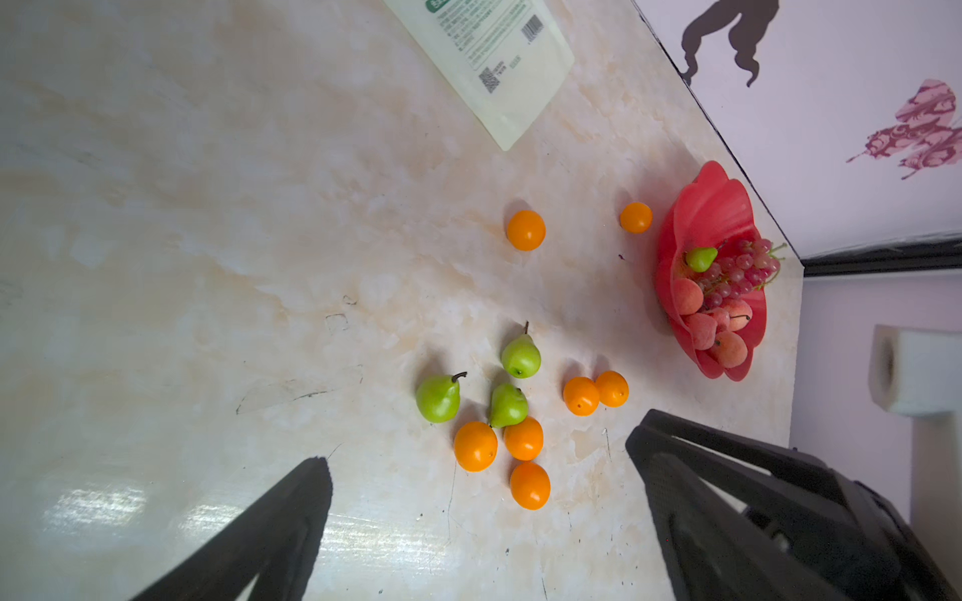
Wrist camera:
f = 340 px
Query: To stretch a string straight from the camera to one object, which needs the longer string, the peach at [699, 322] or the green pear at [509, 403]?
Result: the peach
Query: If a vertical crop line were drawn between the peach and the green pear, which side, left or right, should you keep to retain the peach?
Result: right
Query: So that the arms' paths don't cross, which object should the left-hand arm in the image handle, the peach or the green pear?
Result: the green pear
Query: At a constant speed, which of the peach or the green pear would the camera reach later if heading straight for it?
Result: the peach
